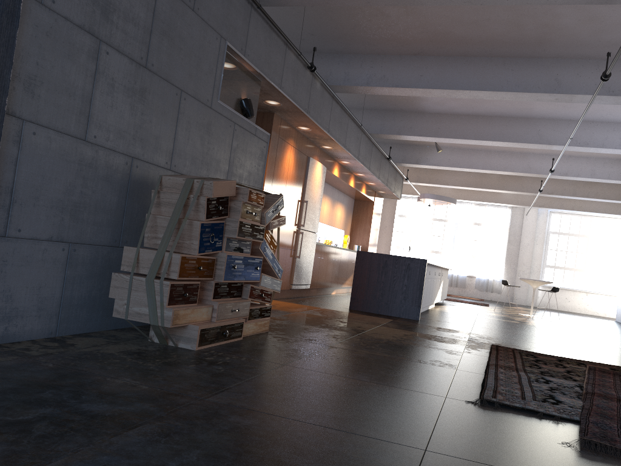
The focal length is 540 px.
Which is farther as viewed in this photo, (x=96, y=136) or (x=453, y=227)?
(x=453, y=227)

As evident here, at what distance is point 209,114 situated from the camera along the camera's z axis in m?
5.08

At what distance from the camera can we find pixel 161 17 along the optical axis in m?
4.23

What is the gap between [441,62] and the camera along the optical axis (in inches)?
314

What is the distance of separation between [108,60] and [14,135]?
37.5 inches

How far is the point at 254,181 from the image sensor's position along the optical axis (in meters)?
6.17

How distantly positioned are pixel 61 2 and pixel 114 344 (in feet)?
7.19

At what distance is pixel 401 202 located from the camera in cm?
2258

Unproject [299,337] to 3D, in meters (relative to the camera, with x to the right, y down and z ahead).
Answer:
(-0.32, 0.86, 5.03)

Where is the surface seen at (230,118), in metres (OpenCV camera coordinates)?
(-1.05, -1.29, 5.48)

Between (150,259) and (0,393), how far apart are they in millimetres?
1543

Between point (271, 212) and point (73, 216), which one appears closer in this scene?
point (73, 216)

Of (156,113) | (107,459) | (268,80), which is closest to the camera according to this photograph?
(107,459)

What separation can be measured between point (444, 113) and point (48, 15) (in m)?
8.62

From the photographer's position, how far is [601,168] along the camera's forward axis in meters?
12.6

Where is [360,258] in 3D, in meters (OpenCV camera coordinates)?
(0.44, 0.22, 8.70)

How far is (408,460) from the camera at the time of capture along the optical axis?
7.11ft

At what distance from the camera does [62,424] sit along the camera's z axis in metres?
2.05

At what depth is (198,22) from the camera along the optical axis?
4716mm

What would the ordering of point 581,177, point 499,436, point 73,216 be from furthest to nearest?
point 581,177
point 73,216
point 499,436

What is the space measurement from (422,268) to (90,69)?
5.89 meters

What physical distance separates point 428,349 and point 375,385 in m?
2.03

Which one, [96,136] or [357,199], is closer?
[96,136]
